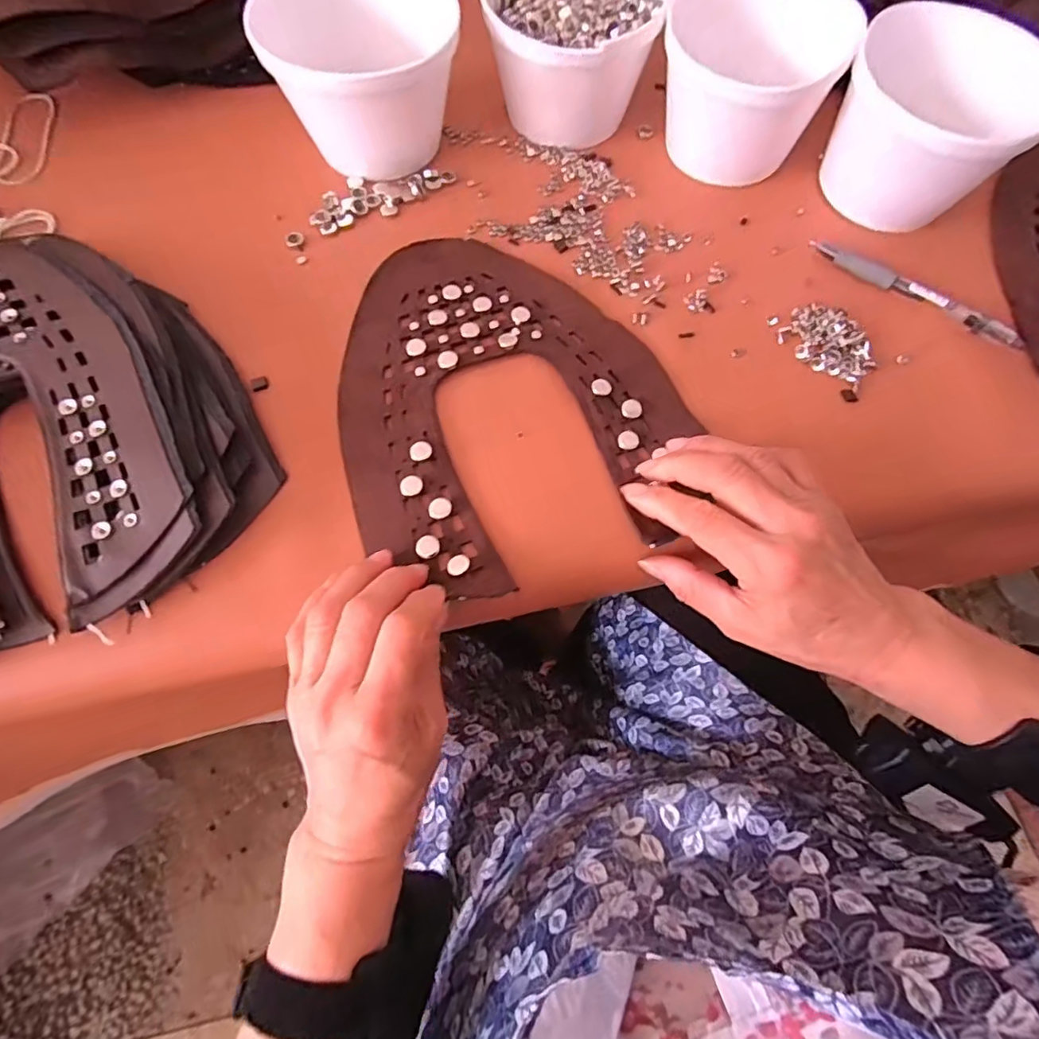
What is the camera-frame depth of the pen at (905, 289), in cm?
36.9
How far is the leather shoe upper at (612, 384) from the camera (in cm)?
33.7
